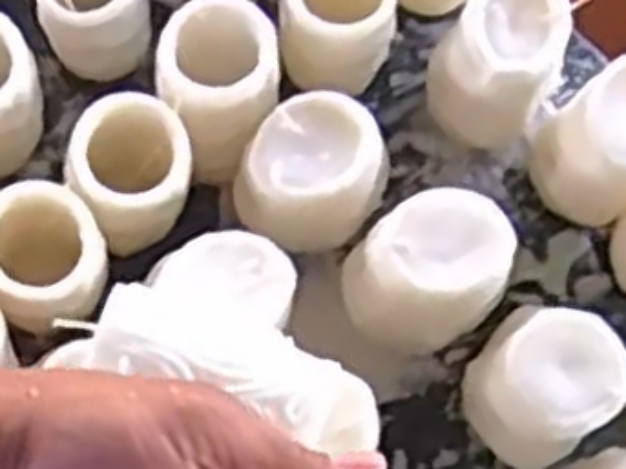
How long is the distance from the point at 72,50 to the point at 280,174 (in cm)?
14.2

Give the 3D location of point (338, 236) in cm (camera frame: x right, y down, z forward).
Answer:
(1.4, 0.1, 69.4)

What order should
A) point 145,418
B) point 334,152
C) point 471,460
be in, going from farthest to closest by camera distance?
point 471,460, point 334,152, point 145,418

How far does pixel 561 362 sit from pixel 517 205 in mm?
155

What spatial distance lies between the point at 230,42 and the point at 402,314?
0.542ft

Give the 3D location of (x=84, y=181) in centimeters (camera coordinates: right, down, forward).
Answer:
(-11.3, -2.6, 61.7)

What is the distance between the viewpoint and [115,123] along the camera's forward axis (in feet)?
2.083

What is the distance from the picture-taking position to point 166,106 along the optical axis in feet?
2.067

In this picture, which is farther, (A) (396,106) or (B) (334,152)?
(A) (396,106)

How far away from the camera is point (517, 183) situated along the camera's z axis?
75.2cm

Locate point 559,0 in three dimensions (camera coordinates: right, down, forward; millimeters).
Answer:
(127, -121, 667)

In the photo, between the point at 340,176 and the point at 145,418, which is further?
the point at 340,176

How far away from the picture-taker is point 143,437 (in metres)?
0.383

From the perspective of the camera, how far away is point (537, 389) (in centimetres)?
61.4

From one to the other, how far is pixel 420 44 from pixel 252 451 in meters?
0.425

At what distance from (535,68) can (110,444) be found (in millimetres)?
362

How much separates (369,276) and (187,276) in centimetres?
9.3

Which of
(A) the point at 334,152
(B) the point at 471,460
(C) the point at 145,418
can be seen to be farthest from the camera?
(B) the point at 471,460

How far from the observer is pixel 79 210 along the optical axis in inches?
23.83

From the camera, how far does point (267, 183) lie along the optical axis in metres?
0.633

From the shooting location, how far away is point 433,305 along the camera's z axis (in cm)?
63.7

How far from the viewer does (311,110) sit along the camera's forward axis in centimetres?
63.9
